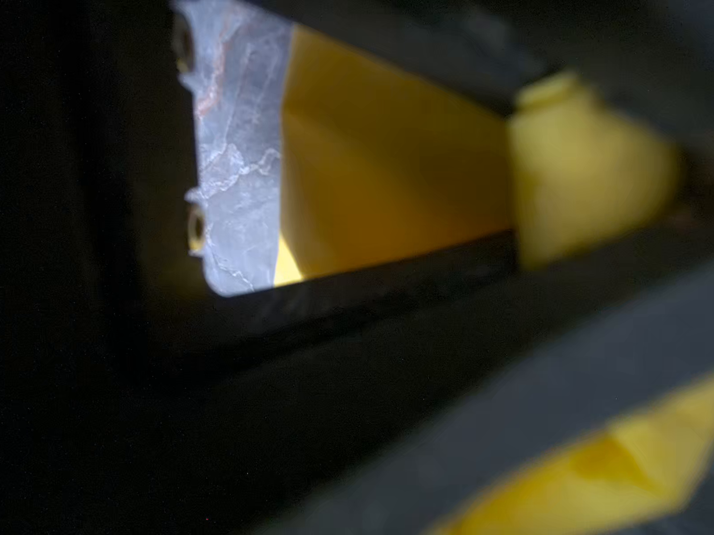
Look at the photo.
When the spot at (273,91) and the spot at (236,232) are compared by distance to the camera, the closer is the spot at (273,91).
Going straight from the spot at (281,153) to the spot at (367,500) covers eight centimetres.
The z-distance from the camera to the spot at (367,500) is two centimetres.
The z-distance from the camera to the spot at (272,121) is nine centimetres.
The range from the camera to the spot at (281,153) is nine centimetres.
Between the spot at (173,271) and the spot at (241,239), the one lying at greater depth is the spot at (241,239).
